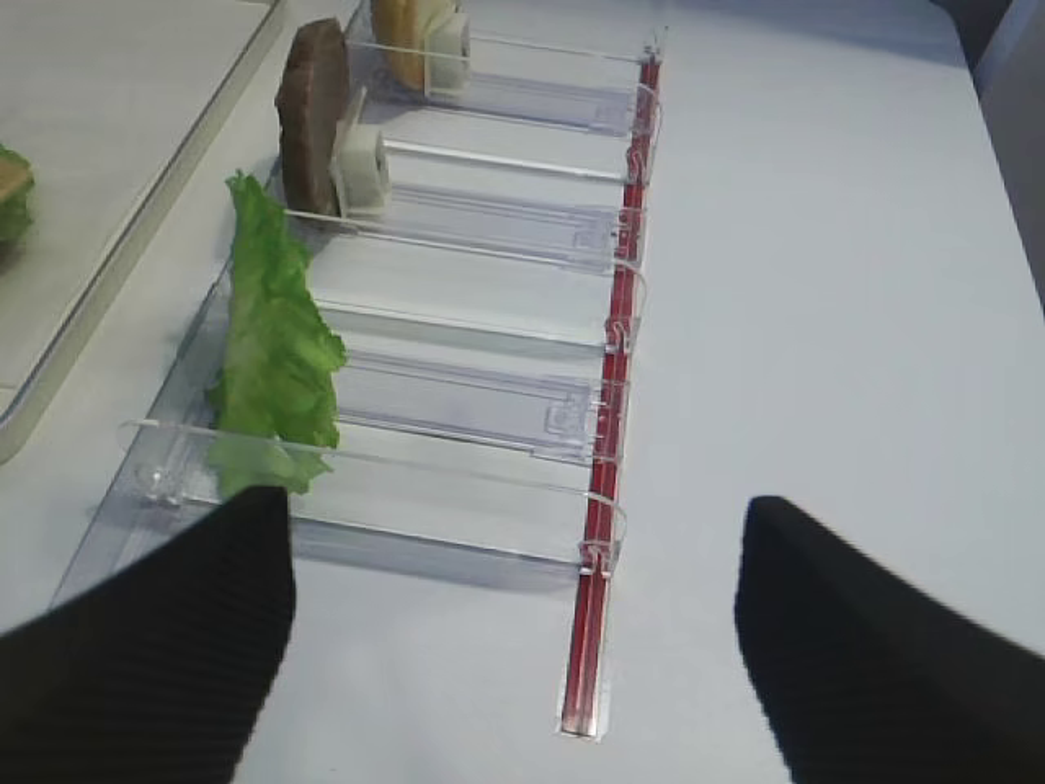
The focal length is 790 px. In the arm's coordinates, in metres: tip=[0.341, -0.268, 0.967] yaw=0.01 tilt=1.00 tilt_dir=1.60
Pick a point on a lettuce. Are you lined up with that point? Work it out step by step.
Lettuce: pixel (276, 345)
Where the gripper would land if it went straight down: (536, 747)
Error right in the image ≈ -0.085 m
Error up in the image ≈ 0.109 m
Image right, in the arm's axes = (cos(yaw), sin(yaw)) = (cos(0.01), sin(0.01)) = (1.000, 0.010)
Image up, in the arm's axes = (-sin(yaw), cos(yaw)) = (-0.010, 1.000)
Move = error right · image right + error up · image up = -0.085 · (1.000, 0.010) + 0.109 · (-0.010, 1.000) = (-0.086, 0.108) m
Target = tip + move = (0.341, -0.268) + (-0.086, 0.108) = (0.255, -0.160) m
Distance to move = √((-0.086)² + 0.108²) = 0.138 m
Lined up (within 0.02 m)? 0.138 ≥ 0.02, so no
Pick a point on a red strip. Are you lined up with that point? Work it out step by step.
Red strip: pixel (613, 409)
Where the gripper would land if it went straight down: (536, 747)
Error right in the image ≈ 0.033 m
Error up in the image ≈ 0.133 m
Image right, in the arm's axes = (cos(yaw), sin(yaw)) = (cos(0.01), sin(0.01)) = (1.000, 0.010)
Image up, in the arm's axes = (-sin(yaw), cos(yaw)) = (-0.010, 1.000)
Move = error right · image right + error up · image up = 0.033 · (1.000, 0.010) + 0.133 · (-0.010, 1.000) = (0.032, 0.133) m
Target = tip + move = (0.341, -0.268) + (0.032, 0.133) = (0.373, -0.135) m
Distance to move = √(0.032² + 0.133²) = 0.137 m
Lined up (within 0.02 m)? 0.137 ≥ 0.02, so no
